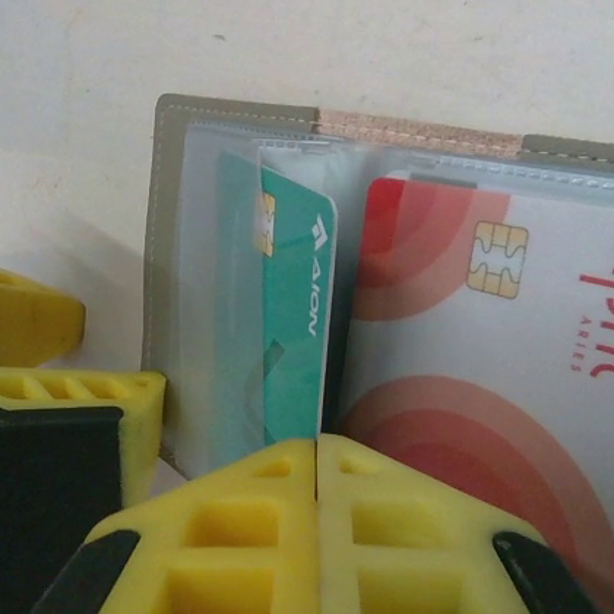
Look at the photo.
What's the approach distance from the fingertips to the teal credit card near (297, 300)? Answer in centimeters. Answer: It's 1.9 centimeters.
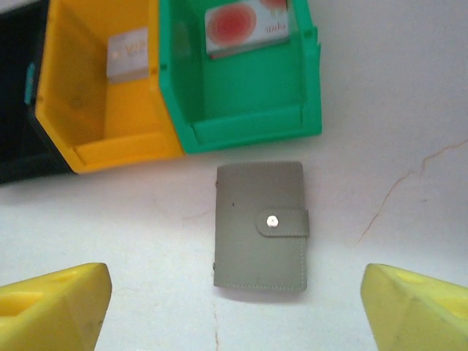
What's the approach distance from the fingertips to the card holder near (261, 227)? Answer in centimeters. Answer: It's 12.2 centimeters.
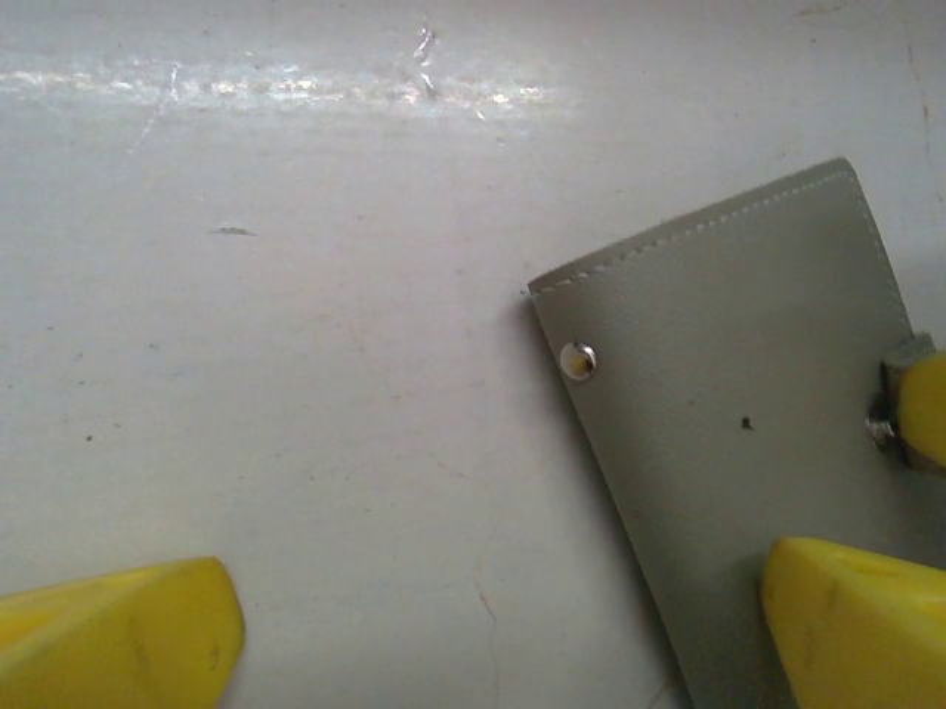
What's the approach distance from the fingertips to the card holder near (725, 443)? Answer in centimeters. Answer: It's 1.2 centimeters.
